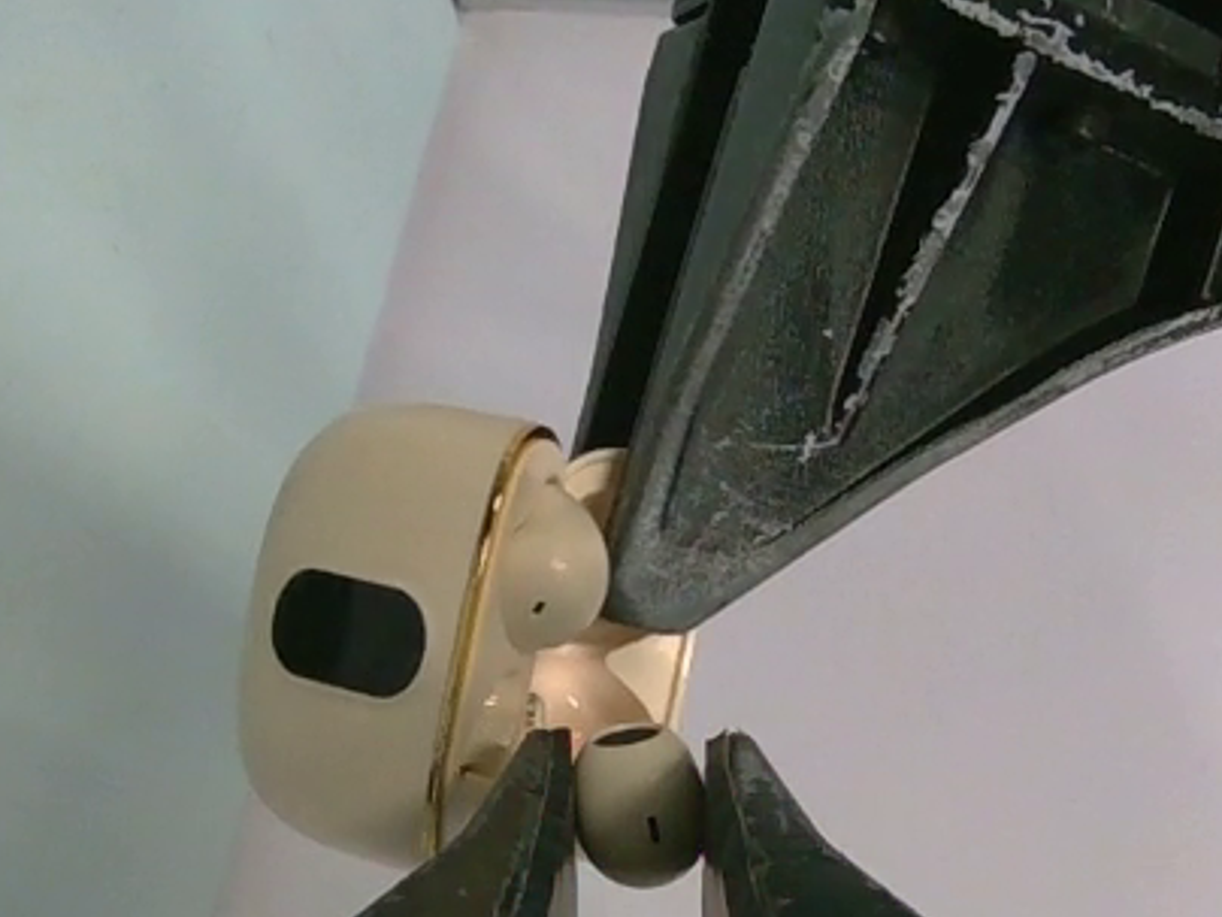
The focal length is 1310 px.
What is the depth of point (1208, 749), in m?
0.609
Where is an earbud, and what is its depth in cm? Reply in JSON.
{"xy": [639, 791], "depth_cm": 13.9}
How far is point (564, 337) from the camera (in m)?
0.728
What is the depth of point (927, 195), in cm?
15.2
